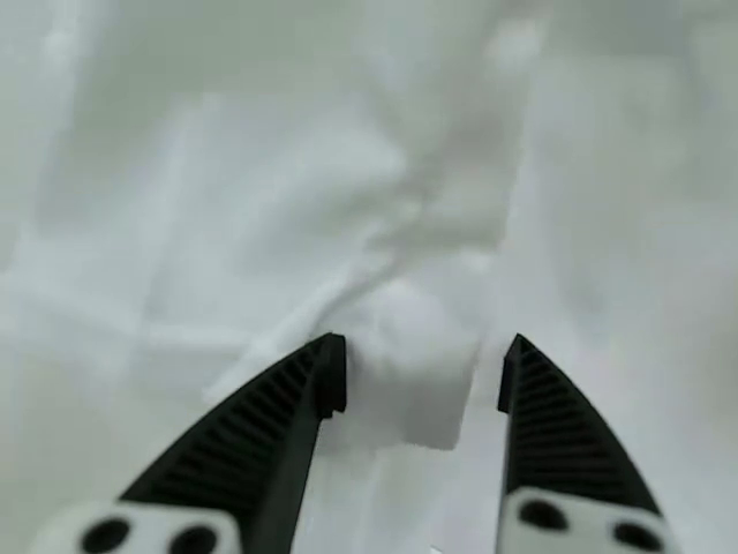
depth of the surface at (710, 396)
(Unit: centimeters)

17.3 cm

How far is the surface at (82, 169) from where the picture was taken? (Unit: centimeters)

14.7 cm

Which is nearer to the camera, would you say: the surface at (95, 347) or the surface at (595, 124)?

the surface at (595, 124)

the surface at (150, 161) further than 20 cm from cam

no

